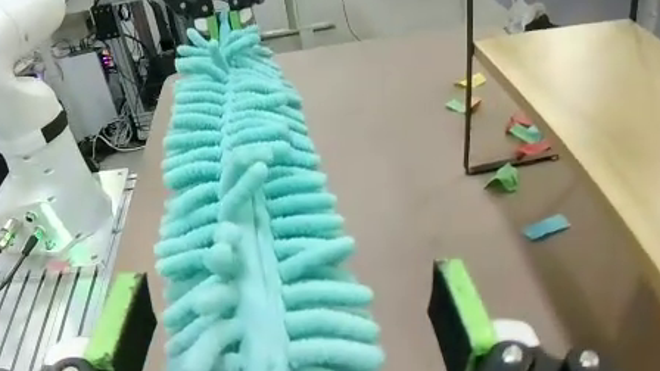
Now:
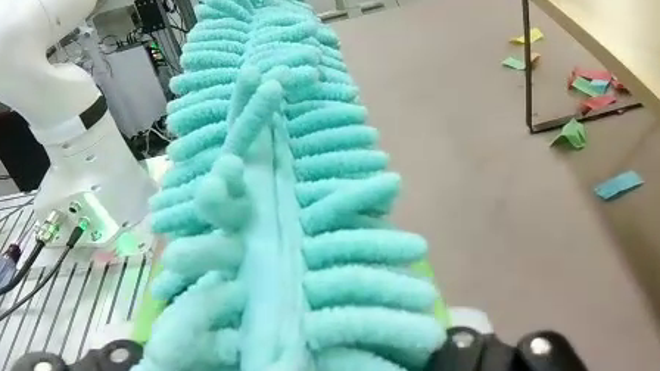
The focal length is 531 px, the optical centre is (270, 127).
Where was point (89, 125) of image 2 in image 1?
[49, 139]
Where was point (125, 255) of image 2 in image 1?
[78, 265]
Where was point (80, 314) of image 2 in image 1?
[34, 320]
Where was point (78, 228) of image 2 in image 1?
[34, 237]
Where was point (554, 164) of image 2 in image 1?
[487, 204]
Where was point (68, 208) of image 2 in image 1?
[24, 217]
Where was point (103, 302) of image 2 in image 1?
[56, 310]
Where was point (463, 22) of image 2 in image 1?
[412, 62]
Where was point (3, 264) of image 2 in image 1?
out of view
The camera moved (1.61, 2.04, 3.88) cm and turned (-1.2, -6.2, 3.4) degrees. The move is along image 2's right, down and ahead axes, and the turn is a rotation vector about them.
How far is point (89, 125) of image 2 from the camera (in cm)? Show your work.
Match in image 1: (49, 139)
Lens distortion: too large to triangulate
Depth ≈ 70.3 cm
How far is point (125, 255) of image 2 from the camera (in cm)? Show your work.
Match in image 1: (78, 265)
Lens distortion: too large to triangulate
Depth ≈ 72.2 cm
